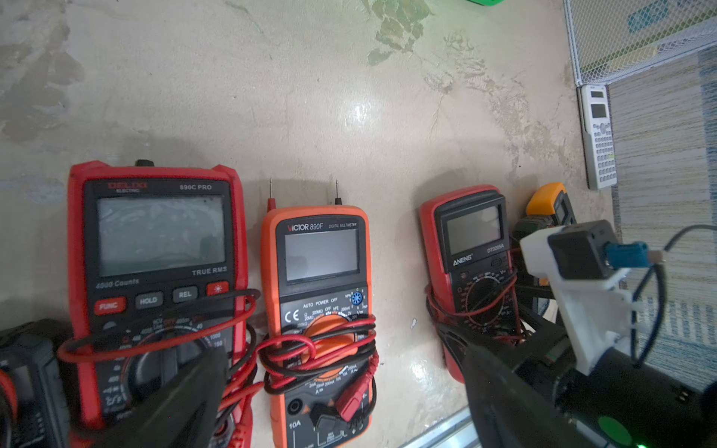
**Find the distance between pixel (110, 350) and the camera. [cm] No need to be exact. Answer in JSON.**
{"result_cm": 12}

**Let me know the depth of pixel (133, 129). [cm] No need to be exact. Answer in JSON.**
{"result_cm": 17}

**What's the depth to pixel (186, 376), in cm? No need to be exact. Answer in JSON.**
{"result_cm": 8}

**If you stretched a string from pixel (110, 350) straight to pixel (169, 96), how long would it be, in cm? No need to be exact. Answer in JSON.**
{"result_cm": 15}

